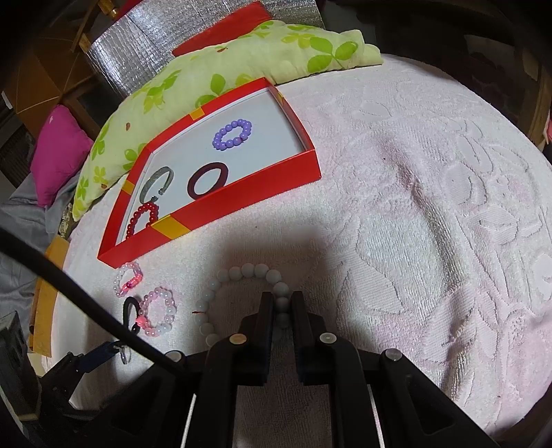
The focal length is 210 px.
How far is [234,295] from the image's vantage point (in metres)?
0.138

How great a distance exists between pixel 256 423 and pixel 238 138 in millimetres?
265

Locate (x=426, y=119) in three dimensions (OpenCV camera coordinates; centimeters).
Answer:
(16.4, -13.9, 16.5)

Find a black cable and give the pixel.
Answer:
[69,286]

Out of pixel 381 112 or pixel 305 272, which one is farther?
pixel 381 112

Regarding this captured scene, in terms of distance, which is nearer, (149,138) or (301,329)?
(301,329)

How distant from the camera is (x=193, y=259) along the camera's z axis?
166 millimetres

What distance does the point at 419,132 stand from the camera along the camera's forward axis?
0.521 feet

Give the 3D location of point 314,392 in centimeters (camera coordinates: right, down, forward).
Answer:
(1.9, 8.2, 9.5)

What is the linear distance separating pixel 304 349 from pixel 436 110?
0.292m

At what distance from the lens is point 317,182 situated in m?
0.164

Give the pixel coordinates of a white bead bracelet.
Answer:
(242, 272)

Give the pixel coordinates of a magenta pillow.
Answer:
[59,152]

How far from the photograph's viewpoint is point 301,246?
0.460 ft

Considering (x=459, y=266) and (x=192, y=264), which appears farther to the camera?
(x=192, y=264)

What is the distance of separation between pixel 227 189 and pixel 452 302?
16.9 cm

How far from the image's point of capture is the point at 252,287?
13.7cm

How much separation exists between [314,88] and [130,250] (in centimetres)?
33.8

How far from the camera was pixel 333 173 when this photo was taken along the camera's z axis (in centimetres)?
16.5

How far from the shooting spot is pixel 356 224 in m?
0.135

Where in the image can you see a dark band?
(209, 181)
